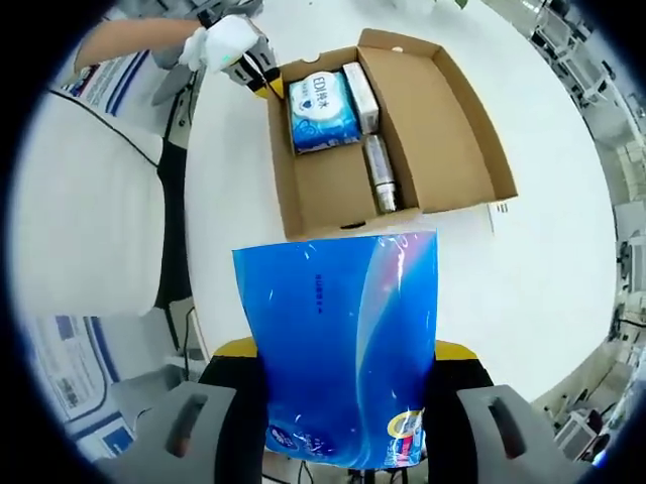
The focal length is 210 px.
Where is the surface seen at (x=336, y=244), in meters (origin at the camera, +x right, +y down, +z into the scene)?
(-0.001, -0.001, 0.077)

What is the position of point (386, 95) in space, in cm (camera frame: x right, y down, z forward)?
(6.1, -19.4, 21.7)

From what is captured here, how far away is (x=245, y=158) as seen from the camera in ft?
1.110

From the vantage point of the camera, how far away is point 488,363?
0.277 m

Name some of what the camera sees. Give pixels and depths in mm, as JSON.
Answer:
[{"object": "open cardboard shoe box", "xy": [459, 110], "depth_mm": 246}, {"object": "blue soft pouch", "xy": [339, 343], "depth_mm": 75}]

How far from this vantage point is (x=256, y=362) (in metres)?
0.075

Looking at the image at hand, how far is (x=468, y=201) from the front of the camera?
0.230 metres

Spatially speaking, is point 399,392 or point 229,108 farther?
point 229,108

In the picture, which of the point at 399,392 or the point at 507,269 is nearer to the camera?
the point at 399,392

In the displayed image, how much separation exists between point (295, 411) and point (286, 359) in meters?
0.029

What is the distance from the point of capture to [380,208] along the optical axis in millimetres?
302

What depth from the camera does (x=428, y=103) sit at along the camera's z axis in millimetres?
232

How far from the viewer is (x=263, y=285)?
0.256 ft

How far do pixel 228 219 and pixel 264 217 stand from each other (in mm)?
75

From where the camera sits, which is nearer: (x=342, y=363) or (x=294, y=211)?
(x=342, y=363)

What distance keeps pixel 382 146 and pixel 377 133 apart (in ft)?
0.149

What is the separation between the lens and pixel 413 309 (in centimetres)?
7.4
